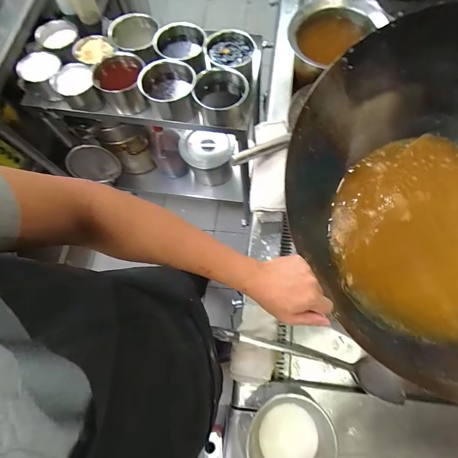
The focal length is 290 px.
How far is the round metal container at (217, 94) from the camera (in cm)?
87.3
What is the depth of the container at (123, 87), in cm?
89.5
